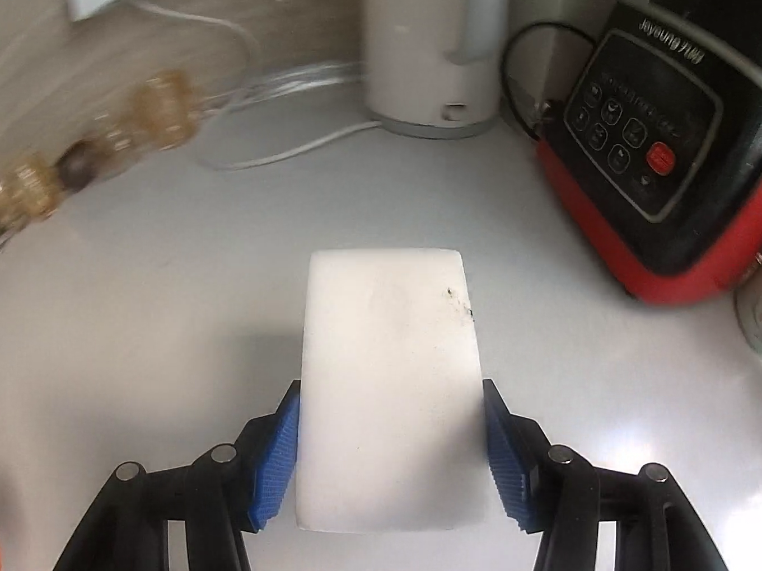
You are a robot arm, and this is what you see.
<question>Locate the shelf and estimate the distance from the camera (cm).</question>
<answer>I can't see the shelf here.</answer>
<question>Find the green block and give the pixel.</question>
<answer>I don't see a green block.</answer>
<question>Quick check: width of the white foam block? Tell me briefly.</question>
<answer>Probably around 5.8cm.</answer>
